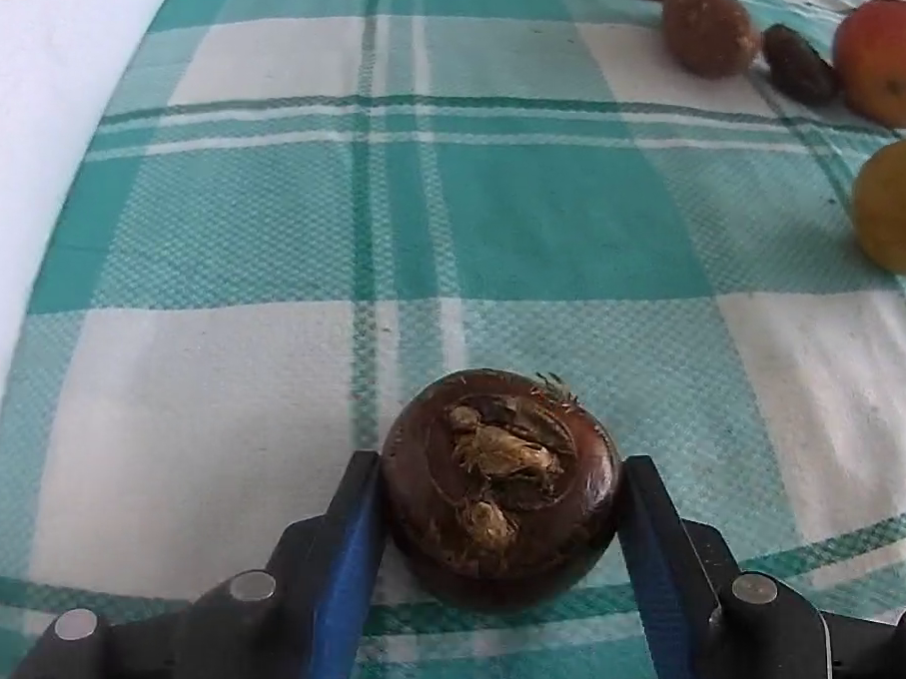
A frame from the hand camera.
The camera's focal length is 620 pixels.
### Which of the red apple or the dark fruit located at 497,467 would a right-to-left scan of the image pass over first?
the red apple

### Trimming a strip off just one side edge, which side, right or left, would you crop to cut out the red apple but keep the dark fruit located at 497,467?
right

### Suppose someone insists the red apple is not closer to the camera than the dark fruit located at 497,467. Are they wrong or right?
right

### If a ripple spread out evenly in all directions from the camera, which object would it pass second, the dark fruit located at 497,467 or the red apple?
the red apple

